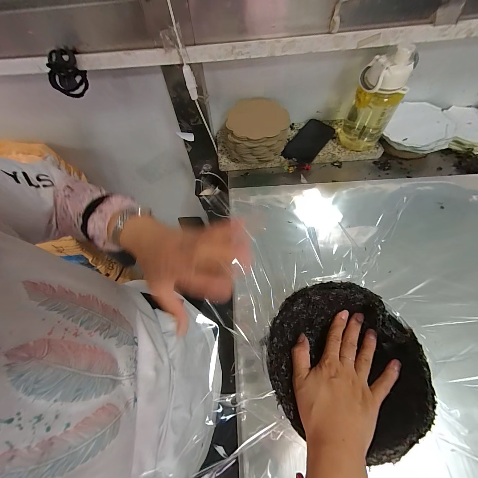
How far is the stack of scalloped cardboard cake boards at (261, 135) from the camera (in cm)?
52.8
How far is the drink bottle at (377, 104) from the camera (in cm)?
48.3
